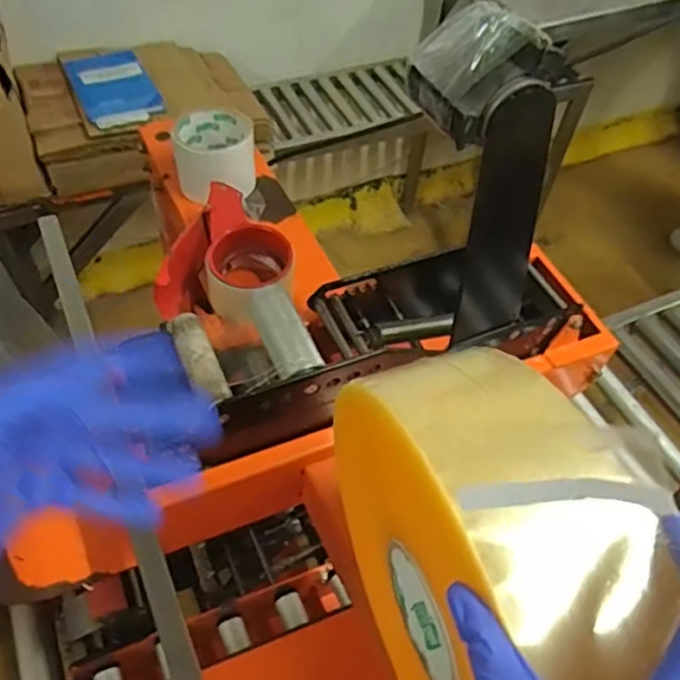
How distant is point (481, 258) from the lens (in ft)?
1.566

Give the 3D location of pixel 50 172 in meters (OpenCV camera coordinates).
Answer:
(-0.660, -0.381, 1.516)

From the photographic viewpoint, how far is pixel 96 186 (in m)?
1.582

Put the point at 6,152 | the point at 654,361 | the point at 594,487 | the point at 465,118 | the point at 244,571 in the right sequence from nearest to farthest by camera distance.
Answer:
the point at 594,487 < the point at 465,118 < the point at 244,571 < the point at 654,361 < the point at 6,152

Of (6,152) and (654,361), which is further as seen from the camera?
(6,152)

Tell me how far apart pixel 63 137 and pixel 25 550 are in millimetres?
1191

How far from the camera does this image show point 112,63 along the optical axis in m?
1.625

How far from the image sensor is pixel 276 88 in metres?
1.948

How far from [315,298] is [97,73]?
129.4 cm

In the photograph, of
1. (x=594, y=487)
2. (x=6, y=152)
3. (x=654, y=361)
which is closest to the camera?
(x=594, y=487)

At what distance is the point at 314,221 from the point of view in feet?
7.958

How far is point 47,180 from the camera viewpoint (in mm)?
1517

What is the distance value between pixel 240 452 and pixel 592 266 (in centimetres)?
189.2

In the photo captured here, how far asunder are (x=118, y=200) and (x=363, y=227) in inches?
42.80

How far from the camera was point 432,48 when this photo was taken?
16.38 inches

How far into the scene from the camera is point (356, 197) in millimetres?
2443

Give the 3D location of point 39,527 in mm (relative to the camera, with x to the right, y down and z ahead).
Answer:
(-253, 158, 549)

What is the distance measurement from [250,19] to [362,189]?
2.211ft

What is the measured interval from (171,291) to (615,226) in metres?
2.248

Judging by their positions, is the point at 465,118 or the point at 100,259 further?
the point at 100,259

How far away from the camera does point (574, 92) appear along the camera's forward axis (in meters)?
2.017

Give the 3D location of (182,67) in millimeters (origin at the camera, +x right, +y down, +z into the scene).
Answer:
(-410, -707, 1749)

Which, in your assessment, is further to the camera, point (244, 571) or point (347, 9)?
point (347, 9)
